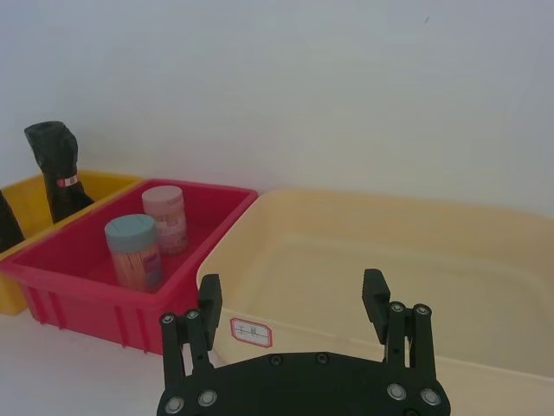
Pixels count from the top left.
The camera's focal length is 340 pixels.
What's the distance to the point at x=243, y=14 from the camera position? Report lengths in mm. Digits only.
391
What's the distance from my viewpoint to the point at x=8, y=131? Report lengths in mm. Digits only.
565
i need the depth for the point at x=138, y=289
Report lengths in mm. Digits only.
360
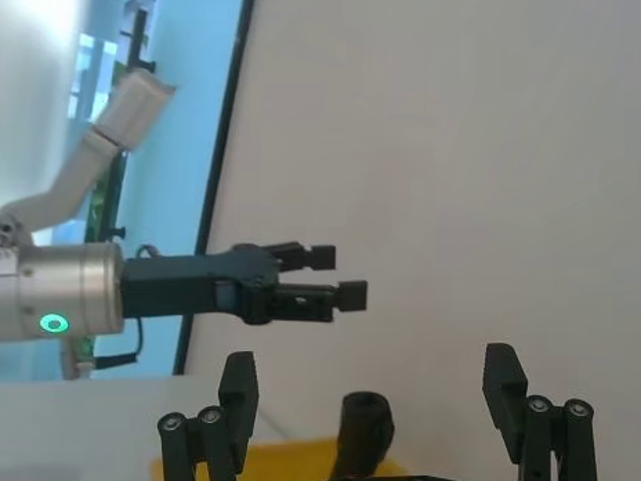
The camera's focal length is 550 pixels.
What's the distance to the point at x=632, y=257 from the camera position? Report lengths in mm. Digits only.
403
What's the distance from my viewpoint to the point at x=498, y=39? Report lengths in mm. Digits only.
532
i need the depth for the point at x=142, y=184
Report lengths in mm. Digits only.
1434
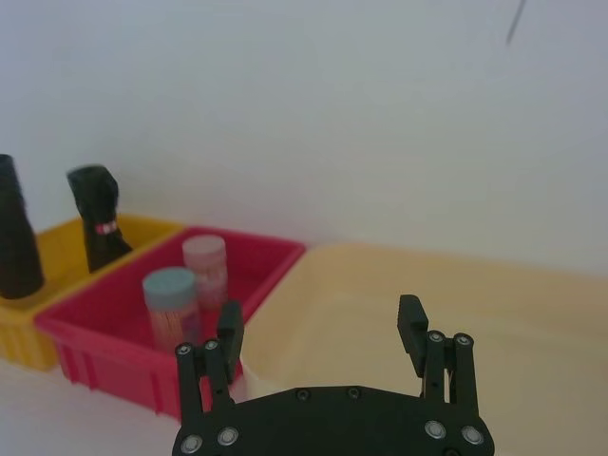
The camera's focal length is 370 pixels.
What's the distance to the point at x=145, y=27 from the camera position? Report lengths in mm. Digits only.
454
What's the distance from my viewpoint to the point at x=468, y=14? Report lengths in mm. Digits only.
337
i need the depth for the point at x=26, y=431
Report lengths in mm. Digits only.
307
